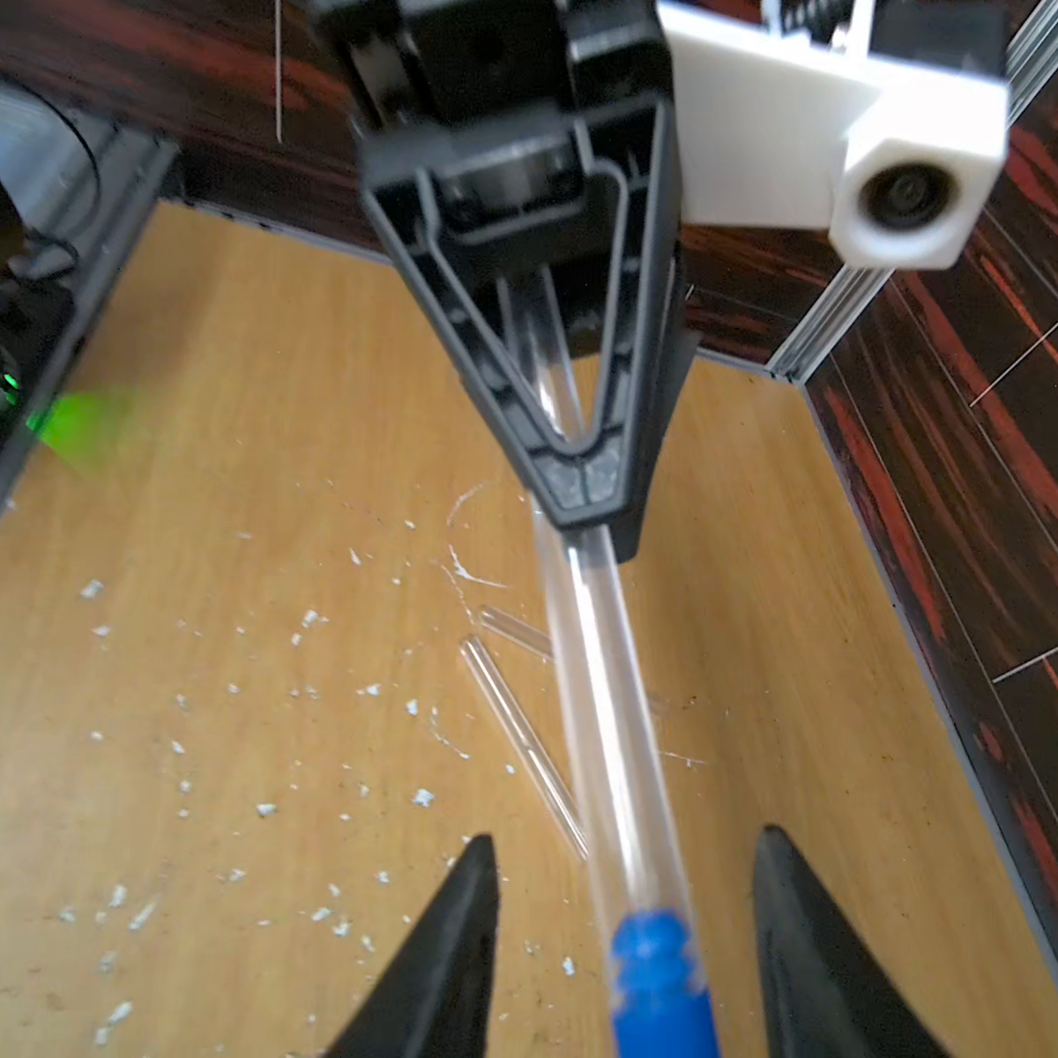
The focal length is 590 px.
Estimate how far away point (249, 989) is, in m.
0.272
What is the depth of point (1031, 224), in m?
0.559
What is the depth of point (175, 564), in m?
0.361
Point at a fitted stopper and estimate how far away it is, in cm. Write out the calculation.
Pixel: (658, 970)
Endpoints: (614, 995), (701, 980)
Apparent size = √((701 − 614)² + (995 − 980)²) = 88 px
Actual size ≈ 1.3 cm
Distance from the camera = focal length × actual size / apparent size = 590 × 1.3 / 88 = 8.7 cm
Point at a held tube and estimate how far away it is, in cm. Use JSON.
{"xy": [601, 696], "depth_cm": 10.6}
